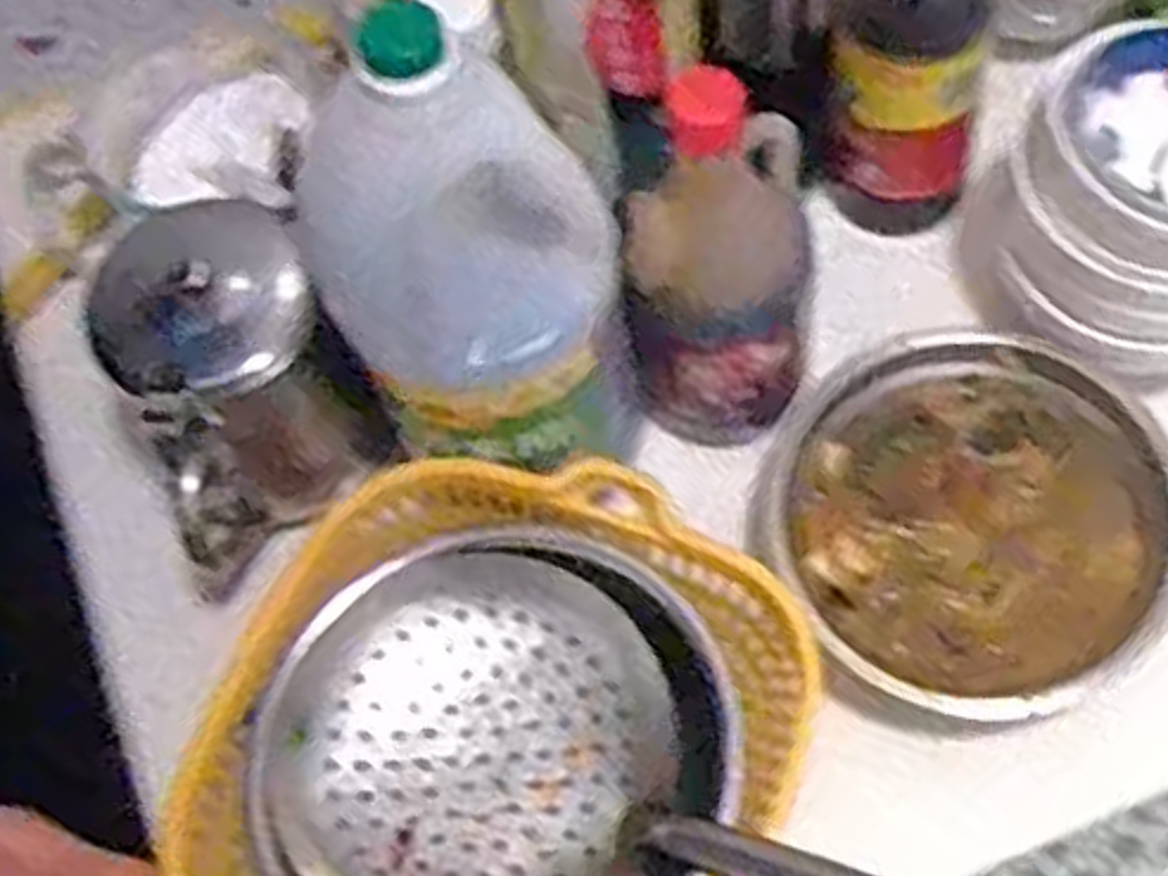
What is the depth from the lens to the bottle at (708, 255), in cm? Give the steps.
Edges: (713, 64), (713, 447)
Actual size parallel to the image plane ~ 16.7 cm
Apparent size = 447 - 64 = 383 px
Focal length ~ 1440 px
Depth = focal length * actual size / apparent size = 1440 * 16.7 / 383 = 62.8 cm
